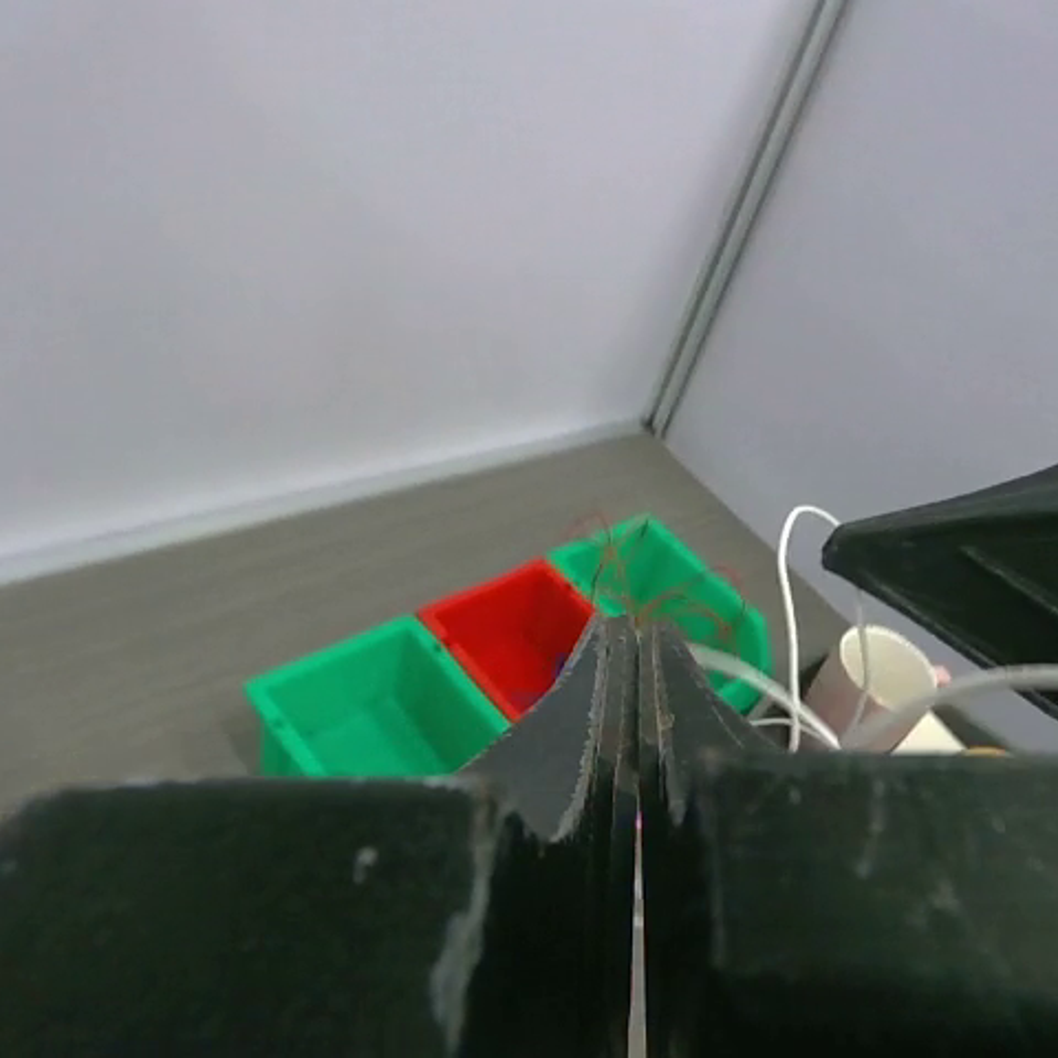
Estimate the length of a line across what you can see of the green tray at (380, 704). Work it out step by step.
True size: about 13.3 cm
Edges: (260, 762), (468, 677)
Apparent size = sqrt((468 - 260)^2 + (762 - 677)^2) = 225 px
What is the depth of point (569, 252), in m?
0.785
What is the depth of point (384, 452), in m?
0.800
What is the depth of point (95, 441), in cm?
60.3
